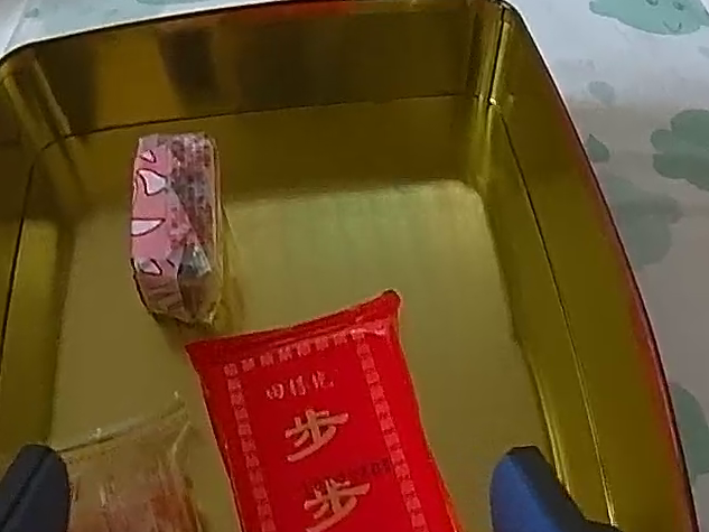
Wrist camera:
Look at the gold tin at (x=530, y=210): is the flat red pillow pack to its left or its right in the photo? left
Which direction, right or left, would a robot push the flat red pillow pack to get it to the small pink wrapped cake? left
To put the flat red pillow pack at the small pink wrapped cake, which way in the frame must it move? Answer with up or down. up
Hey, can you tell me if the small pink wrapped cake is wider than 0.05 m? no
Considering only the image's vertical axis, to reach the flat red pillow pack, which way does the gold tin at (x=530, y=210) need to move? down
